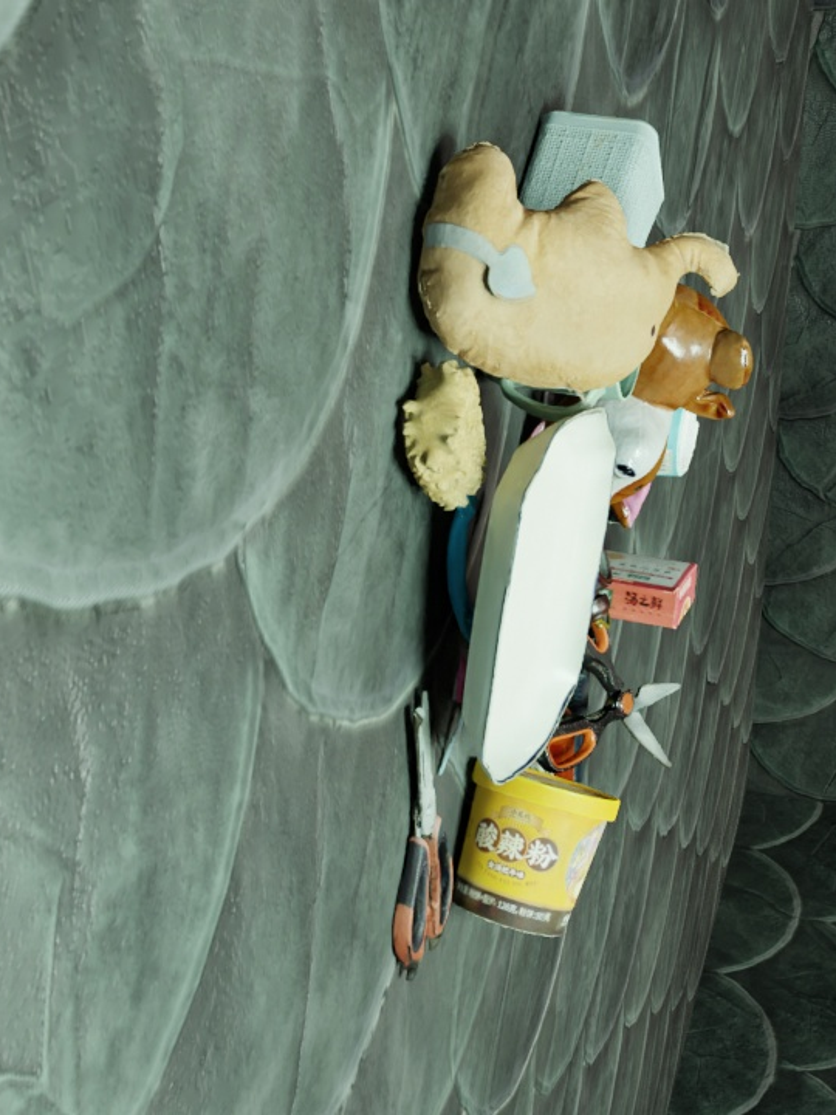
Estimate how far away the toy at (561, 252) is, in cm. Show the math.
Edge pixels: (436, 181), (735, 286)
Physical span parallel to the image plane ≈ 20.0 cm
Span in pixels = √((735 − 436)² + (286 − 181)²) = 317 px
Focal length ≈ 1420 px
Distance = focal length × physical span ÷ span in pixels = 1420 × 20.0 ÷ 317 = 89.6 cm
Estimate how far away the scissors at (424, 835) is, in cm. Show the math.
Edge pixels: (426, 692), (404, 976)
Physical span parallel to the image plane ≈ 19.9 cm
Span in pixels = √((426 − 404)² + (976 − 692)²) = 285 px
Distance = focal length × physical span ÷ span in pixels = 1420 × 19.9 ÷ 285 = 99.2 cm
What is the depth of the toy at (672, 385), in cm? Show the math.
Edge pixels: (722, 313), (623, 526)
Physical span parallel to the image plane ≈ 18.3 cm
Span in pixels = √((722 − 623)² + (526 − 313)²) = 235 px
Distance = focal length × physical span ÷ span in pixels = 1420 × 18.3 ÷ 235 = 110.6 cm
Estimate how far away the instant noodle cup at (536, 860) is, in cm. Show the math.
Edge pixels: (551, 774), (491, 921)
Physical span parallel to the image plane ≈ 12.6 cm
Span in pixels = √((551 − 491)² + (921 − 774)²) = 159 px
Distance = focal length × physical span ÷ span in pixels = 1420 × 12.6 ÷ 159 = 112.5 cm
